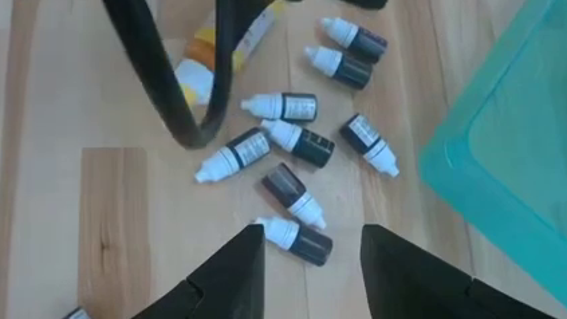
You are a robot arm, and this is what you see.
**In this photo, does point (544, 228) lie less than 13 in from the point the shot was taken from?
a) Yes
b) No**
a

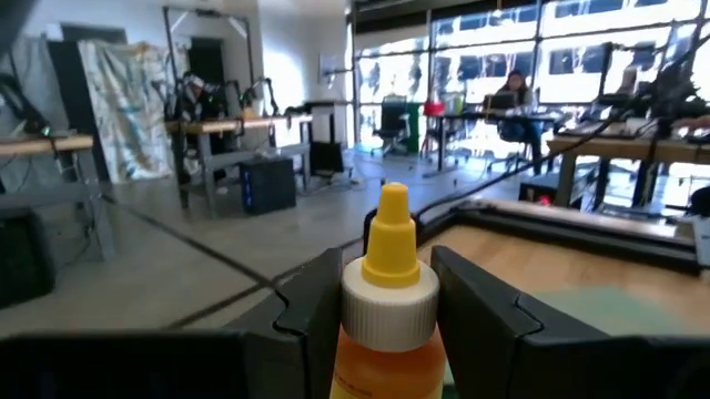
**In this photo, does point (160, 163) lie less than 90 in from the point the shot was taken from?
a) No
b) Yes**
a

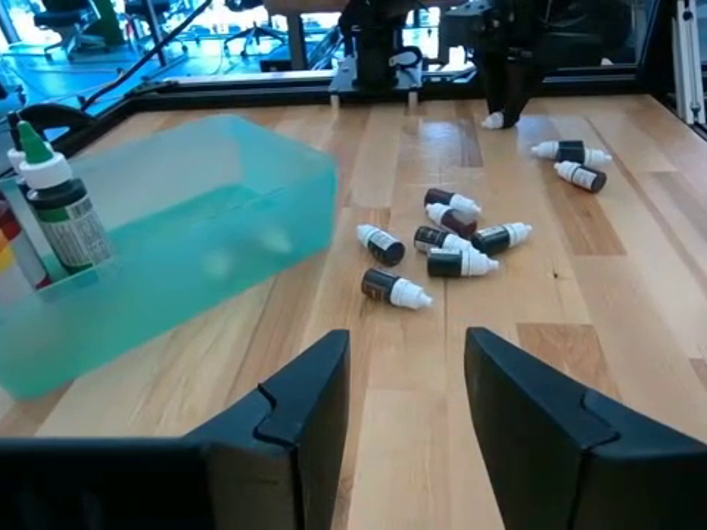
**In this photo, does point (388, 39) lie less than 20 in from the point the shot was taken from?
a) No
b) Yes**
a

